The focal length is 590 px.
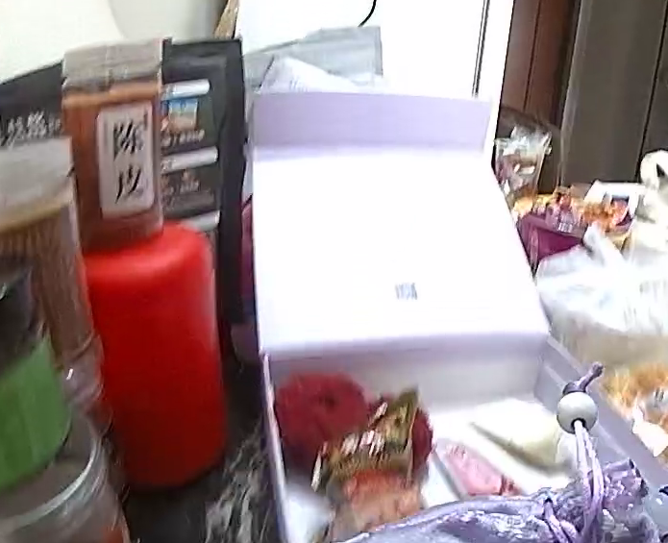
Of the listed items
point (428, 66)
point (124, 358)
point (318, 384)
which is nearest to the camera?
point (124, 358)

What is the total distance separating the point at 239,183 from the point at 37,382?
27.9cm

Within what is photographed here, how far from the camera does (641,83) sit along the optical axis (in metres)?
2.897

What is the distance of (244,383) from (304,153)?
0.215 m

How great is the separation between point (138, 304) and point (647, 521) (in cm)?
28.3

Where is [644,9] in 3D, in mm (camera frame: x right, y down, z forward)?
(1608, -1615, 2811)

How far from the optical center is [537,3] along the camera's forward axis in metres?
3.579

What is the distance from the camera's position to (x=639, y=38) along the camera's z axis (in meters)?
2.880

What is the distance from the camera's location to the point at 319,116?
537mm

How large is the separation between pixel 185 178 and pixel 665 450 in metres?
0.399

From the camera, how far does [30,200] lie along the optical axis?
0.241 m

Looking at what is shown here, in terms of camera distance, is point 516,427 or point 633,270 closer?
point 516,427

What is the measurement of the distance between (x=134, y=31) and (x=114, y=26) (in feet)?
0.463

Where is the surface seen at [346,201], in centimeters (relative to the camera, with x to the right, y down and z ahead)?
(0.9, -6.0, 50.7)

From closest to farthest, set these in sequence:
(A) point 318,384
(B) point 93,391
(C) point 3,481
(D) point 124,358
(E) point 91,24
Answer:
(C) point 3,481, (B) point 93,391, (D) point 124,358, (A) point 318,384, (E) point 91,24

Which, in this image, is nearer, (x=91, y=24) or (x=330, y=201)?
(x=330, y=201)

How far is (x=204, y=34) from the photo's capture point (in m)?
1.130

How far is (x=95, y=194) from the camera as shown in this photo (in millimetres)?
314

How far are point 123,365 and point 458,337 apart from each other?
0.239 meters

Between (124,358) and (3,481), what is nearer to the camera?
(3,481)

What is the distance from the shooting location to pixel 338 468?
29.6cm

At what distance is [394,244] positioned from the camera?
48.0 centimetres

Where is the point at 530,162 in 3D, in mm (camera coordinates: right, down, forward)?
(300, -183, 898)
